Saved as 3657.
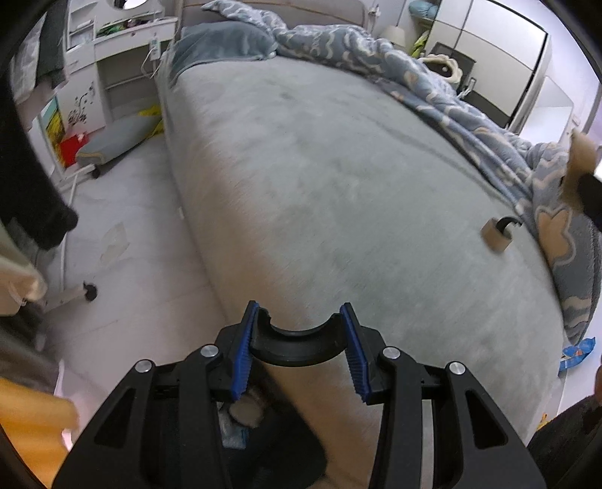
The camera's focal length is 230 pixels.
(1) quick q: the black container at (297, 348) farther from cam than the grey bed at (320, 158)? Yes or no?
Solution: no
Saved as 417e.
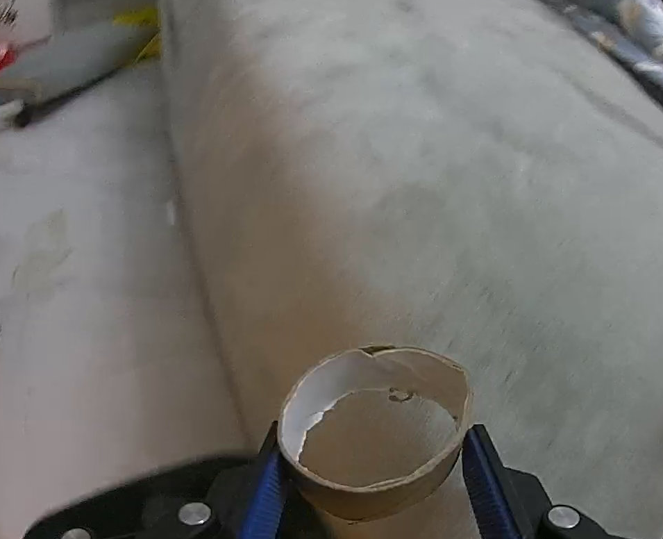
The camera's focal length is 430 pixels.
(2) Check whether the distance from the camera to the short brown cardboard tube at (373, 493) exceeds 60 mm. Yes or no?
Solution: yes
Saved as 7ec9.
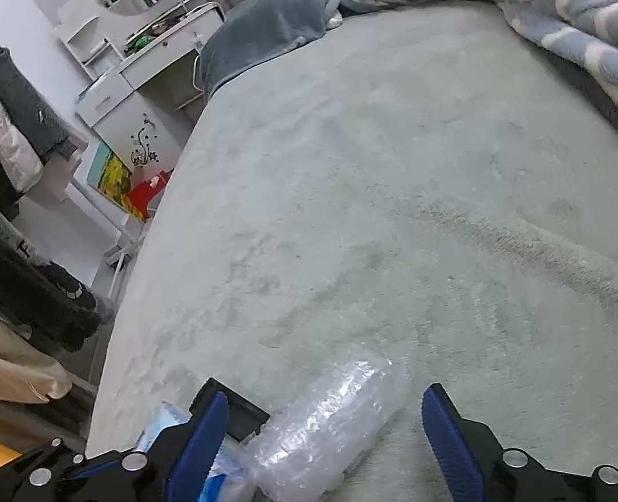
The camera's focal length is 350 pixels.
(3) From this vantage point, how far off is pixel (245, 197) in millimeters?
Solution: 306 mm
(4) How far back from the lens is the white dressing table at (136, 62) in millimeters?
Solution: 1209 mm
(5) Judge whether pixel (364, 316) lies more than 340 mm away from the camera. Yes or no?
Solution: no
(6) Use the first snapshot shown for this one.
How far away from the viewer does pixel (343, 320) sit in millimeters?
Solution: 103 mm
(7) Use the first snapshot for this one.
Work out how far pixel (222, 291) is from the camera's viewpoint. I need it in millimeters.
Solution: 297 mm
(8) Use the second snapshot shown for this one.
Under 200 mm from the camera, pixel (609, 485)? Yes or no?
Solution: yes
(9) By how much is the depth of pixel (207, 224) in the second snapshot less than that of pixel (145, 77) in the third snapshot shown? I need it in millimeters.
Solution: 862 mm
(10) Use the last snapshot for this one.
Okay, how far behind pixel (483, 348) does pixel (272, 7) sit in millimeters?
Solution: 599 mm
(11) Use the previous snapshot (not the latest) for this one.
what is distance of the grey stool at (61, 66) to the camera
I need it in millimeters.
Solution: 858 mm
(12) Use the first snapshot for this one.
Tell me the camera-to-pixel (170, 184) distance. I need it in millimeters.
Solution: 764 mm
